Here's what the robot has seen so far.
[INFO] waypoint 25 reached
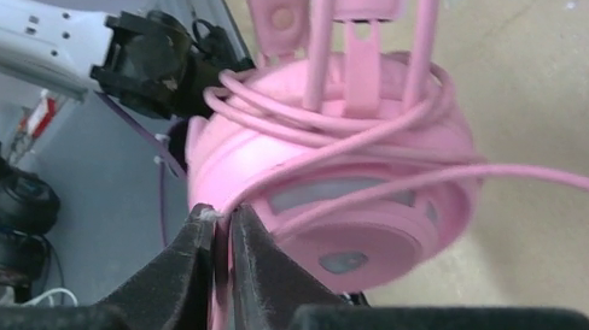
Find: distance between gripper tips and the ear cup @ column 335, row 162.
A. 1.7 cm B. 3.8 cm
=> B.
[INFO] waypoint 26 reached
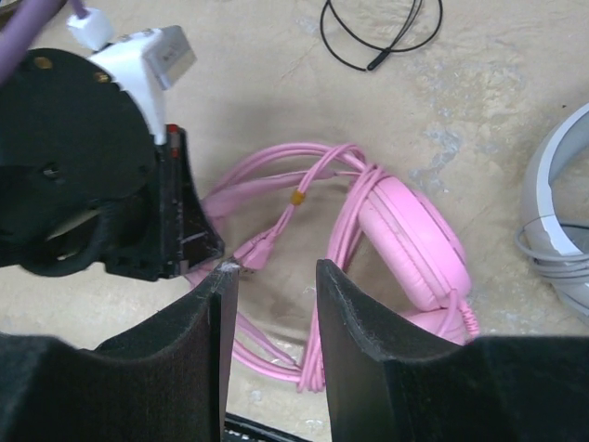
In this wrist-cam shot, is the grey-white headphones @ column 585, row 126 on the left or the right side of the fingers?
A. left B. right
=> B.
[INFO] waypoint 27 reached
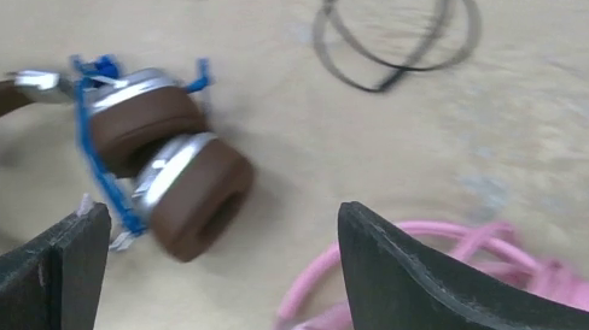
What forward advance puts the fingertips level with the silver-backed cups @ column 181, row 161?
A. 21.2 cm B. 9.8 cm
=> B.
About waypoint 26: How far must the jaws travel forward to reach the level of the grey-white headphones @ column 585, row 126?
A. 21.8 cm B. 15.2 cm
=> B.
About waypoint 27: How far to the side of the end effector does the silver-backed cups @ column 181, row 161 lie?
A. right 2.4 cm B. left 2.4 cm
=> B.
